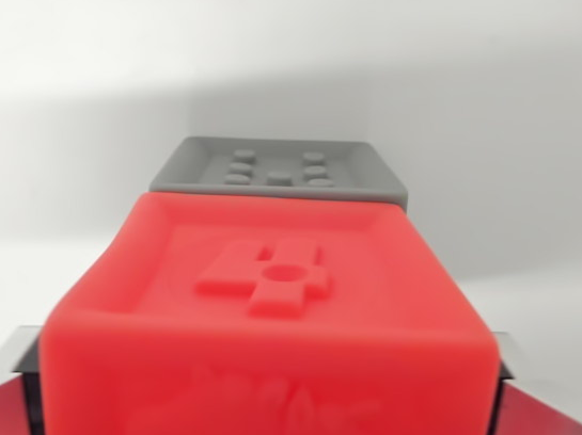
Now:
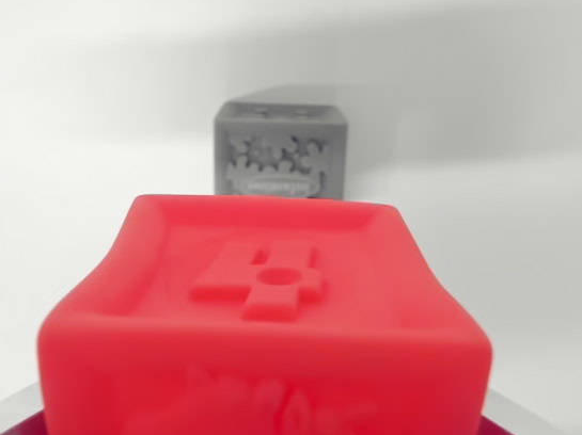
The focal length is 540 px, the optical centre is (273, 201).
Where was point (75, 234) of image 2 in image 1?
out of view
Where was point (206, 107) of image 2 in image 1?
[156, 145]
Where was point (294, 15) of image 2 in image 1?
out of view
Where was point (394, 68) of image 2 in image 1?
[469, 82]
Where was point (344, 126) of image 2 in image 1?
[400, 198]
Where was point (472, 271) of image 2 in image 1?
[578, 396]
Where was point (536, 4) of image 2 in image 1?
out of view
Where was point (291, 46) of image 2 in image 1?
[295, 45]
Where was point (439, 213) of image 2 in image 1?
[532, 311]
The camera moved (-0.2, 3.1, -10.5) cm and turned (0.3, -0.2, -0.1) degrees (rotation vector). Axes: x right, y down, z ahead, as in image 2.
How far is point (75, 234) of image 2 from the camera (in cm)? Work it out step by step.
In image 1: out of view, so can't triangulate
Depth by eye ≈ 28.8 cm
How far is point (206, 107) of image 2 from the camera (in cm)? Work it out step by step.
In image 1: (156, 145)
Lens distortion: small
Corrected for the turn = (156, 145) rotated by (-0.3, 0.2, 0.1) degrees = (158, 148)
Shift in x = 158 - 206 = -48 px
Pixels from centre = 158 - 273 = -115 px
Depth = (focal length · move right - pixels from centre · move ahead) / shift = (540 · (-0.2) - (-115) · (-10.5)) / (-48) = (-108 - 1207.5) / (-48) = -1315.5 / (-48) = 27.4 cm
